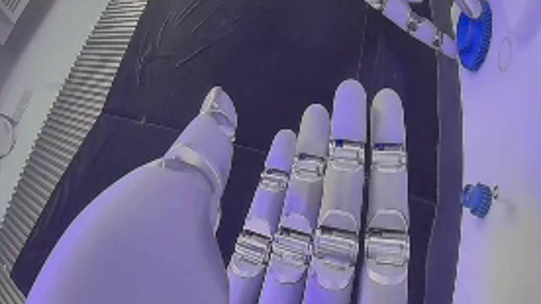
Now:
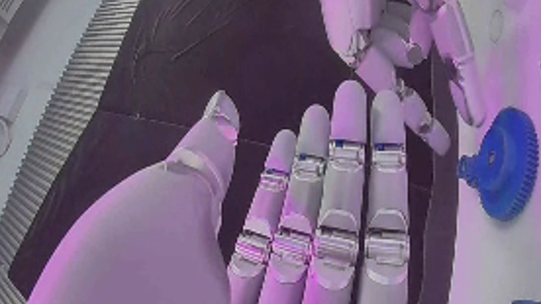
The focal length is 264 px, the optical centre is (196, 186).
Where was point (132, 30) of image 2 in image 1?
[138, 34]
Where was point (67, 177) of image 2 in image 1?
[71, 179]
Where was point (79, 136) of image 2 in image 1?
[83, 138]
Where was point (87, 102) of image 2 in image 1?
[91, 105]
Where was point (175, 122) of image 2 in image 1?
[179, 128]
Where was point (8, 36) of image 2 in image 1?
[14, 36]
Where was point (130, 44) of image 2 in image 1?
[136, 47]
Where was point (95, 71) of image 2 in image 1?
[100, 74]
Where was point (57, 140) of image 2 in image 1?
[62, 142]
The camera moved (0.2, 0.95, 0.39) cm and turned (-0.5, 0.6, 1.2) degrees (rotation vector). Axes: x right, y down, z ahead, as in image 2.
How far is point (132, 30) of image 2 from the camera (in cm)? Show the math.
In image 1: (138, 34)
Lens distortion: too large to triangulate
Depth ~ 124.7 cm
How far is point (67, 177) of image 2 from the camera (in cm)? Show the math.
In image 1: (71, 179)
Lens distortion: too large to triangulate
Depth ~ 110.2 cm
